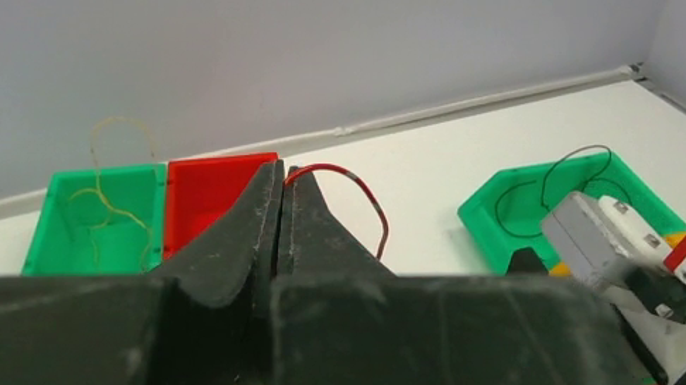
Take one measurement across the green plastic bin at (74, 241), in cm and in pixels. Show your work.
True size ≈ 11.8 cm
Edges: (40, 219), (163, 219)
Size in the image = 163 - 40 = 123 px
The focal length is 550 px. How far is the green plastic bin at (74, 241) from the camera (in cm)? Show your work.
Depth = focal length × true size / size in the image = 550 × 11.8 / 123 = 52.8 cm
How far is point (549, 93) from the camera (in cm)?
87.1
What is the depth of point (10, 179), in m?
0.67
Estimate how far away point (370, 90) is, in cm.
77.5
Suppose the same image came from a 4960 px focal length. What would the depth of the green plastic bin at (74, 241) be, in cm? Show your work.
Depth = focal length × true size / size in the image = 4960 × 11.8 / 123 = 475.8 cm
